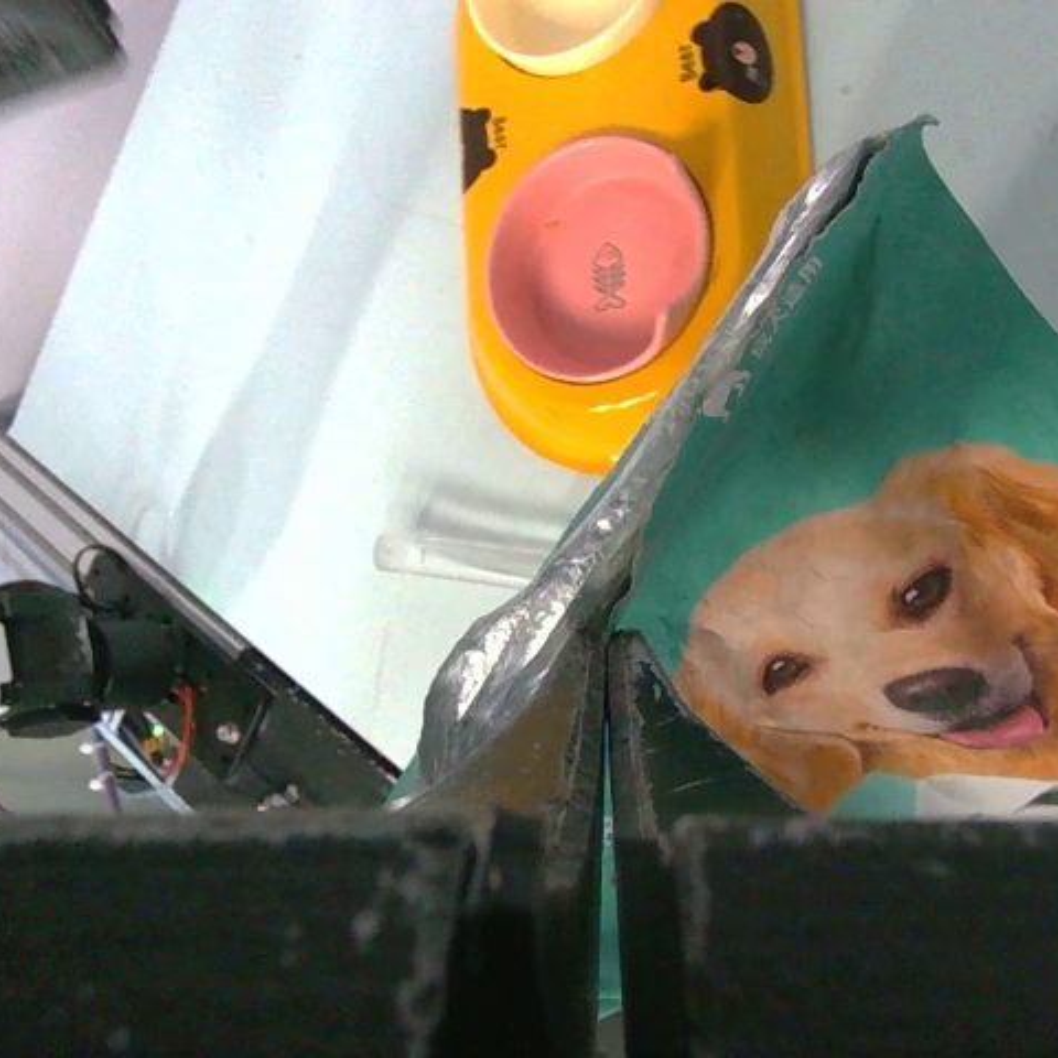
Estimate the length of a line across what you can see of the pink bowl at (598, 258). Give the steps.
Physical span ≈ 12.7 cm
Edge pixels: (598, 137), (598, 380)
Span in the image = 380 − 137 = 243 px
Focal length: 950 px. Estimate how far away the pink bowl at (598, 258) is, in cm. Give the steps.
Depth = focal length × physical span ÷ span in the image = 950 × 12.7 ÷ 243 = 49.7 cm
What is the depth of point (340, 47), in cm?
63.9
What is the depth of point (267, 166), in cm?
66.3
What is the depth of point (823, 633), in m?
0.178
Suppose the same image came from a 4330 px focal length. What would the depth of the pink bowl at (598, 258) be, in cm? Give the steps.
Depth = focal length × physical span ÷ span in the image = 4330 × 12.7 ÷ 243 = 226.3 cm
